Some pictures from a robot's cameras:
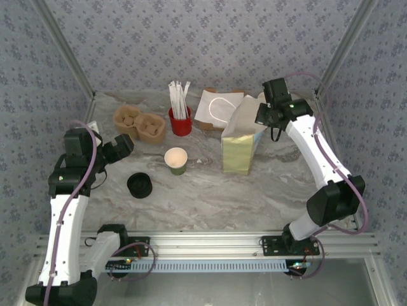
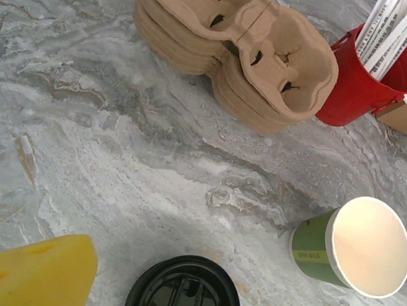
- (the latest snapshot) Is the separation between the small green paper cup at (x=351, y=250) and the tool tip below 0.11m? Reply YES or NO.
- NO
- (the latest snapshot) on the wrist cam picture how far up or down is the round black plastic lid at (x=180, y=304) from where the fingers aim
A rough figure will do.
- 0.18m down
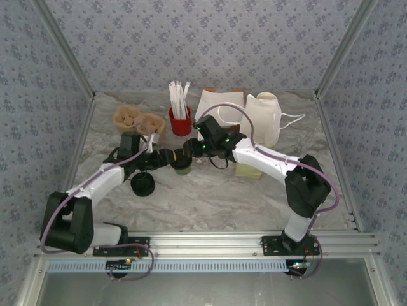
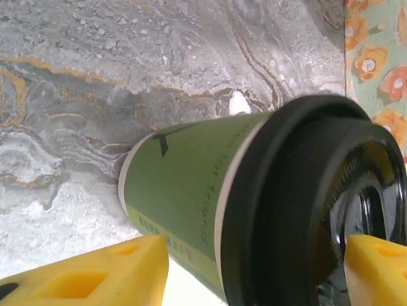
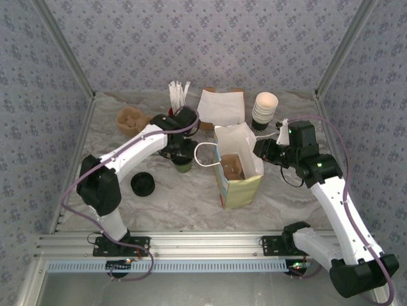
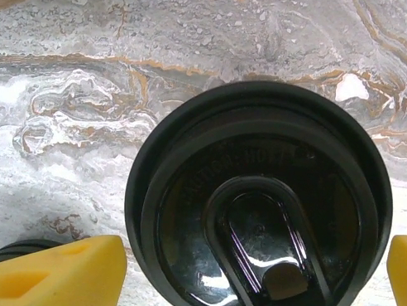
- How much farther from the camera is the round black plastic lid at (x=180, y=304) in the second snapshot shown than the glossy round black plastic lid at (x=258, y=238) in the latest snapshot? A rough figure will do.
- 0.18m
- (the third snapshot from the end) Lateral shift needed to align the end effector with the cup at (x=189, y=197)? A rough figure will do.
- 0.02m left
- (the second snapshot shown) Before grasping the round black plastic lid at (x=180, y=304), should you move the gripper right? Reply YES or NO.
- NO
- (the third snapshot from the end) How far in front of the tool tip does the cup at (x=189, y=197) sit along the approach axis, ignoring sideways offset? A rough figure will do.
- 0.02m
